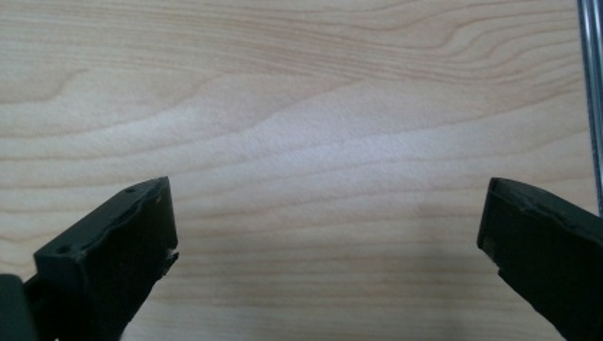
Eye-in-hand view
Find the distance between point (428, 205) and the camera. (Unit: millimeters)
Close to 110 mm.
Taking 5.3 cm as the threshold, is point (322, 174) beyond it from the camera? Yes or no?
Yes.
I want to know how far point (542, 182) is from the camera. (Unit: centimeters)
11.1 cm or so.
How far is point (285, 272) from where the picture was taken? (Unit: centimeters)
The depth is 10.7 cm.
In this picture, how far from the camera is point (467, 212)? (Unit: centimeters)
That's 11.0 cm.
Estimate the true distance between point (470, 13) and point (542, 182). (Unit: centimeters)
7.0 cm
